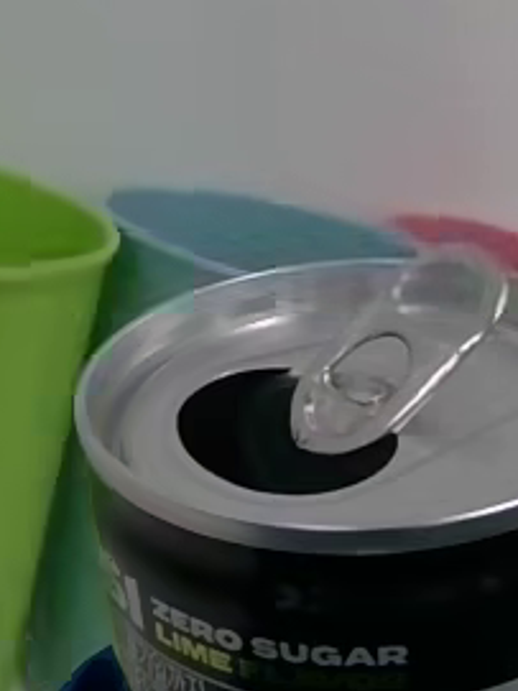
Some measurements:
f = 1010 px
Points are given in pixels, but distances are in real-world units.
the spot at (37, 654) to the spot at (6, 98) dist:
24.4 centimeters.
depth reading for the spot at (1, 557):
36.2 centimeters.
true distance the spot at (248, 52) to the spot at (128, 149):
7.6 centimeters.
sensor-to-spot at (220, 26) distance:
48.1 centimeters.
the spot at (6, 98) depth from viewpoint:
44.8 centimeters.
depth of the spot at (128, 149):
48.5 centimeters.
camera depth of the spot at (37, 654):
46.2 centimeters.
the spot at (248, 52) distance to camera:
49.3 centimeters.
